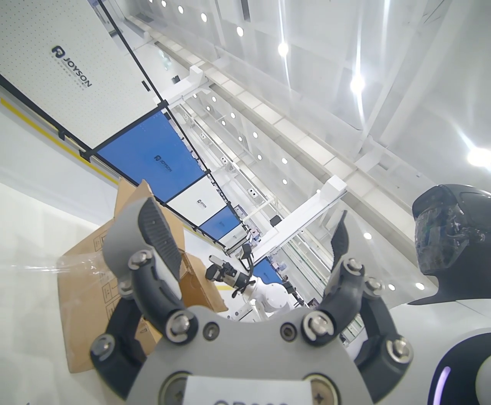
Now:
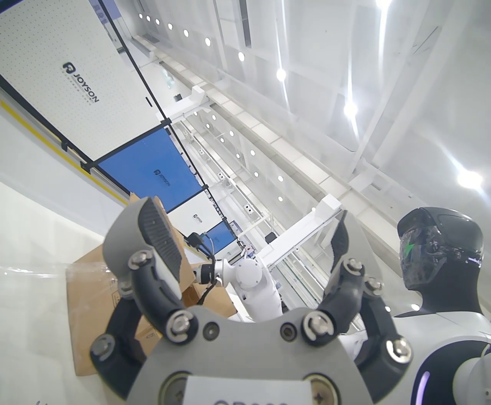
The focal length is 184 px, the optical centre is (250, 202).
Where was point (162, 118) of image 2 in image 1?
[159, 101]
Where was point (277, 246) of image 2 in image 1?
[282, 228]
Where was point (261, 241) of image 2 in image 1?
[266, 224]
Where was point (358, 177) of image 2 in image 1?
[364, 157]
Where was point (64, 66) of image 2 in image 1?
[53, 51]
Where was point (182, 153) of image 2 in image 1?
[182, 138]
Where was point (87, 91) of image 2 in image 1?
[78, 75]
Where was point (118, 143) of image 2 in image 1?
[115, 129]
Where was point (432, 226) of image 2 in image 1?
[454, 206]
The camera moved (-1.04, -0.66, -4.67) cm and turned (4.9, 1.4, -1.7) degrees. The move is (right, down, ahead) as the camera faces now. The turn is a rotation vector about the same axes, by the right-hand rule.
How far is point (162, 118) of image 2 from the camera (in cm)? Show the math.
Match in image 1: (159, 101)
Lens distortion: small
With the camera's turn undone = (159, 101) rotated by (-4.9, -1.4, 1.7) degrees = (160, 117)
Disparity in x = 160 - 162 = -2 px, too small to triangulate
Depth ≈ 226.2 cm
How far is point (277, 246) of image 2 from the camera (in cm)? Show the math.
Match in image 1: (282, 228)
Lens distortion: small
With the camera's turn undone = (282, 228) rotated by (-4.9, -1.4, 1.7) degrees = (277, 245)
Disparity in y = 245 - 246 = -1 px, too small to triangulate
Depth ≈ 664.8 cm
